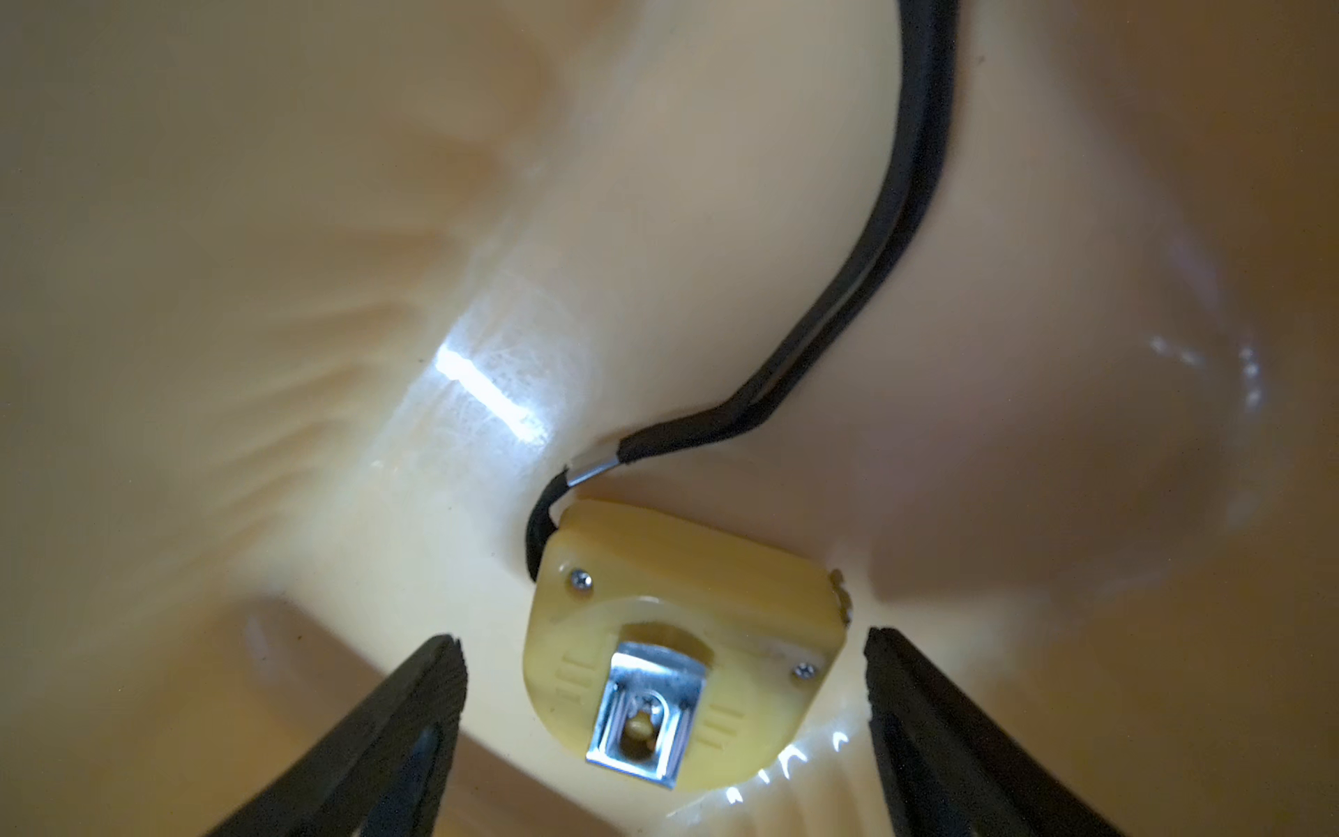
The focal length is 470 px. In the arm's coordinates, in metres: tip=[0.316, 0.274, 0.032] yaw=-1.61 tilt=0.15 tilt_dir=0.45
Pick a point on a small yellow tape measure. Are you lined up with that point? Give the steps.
Small yellow tape measure: at (689, 581)
Where the gripper would land: (662, 672)
Offset right in the picture ≈ 0.005 m
Offset up in the picture ≈ 0.020 m
Picture right, in the arm's axes = (cos(yaw), sin(yaw)) = (cos(-1.61), sin(-1.61)) = (-0.039, -0.999)
Picture up, in the arm's axes = (-sin(yaw), cos(yaw)) = (0.999, -0.039)
Move = offset right × picture right + offset up × picture up = 0.005 × (-0.039, -0.999) + 0.020 × (0.999, -0.039) = (0.020, -0.006) m
Target = tip + move = (0.316, 0.274) + (0.020, -0.006) = (0.336, 0.268) m
Distance to move = √(0.020² + (-0.006)²) = 0.021 m
Lined up (within 0.02 m)? 0.021 ≥ 0.02, so no
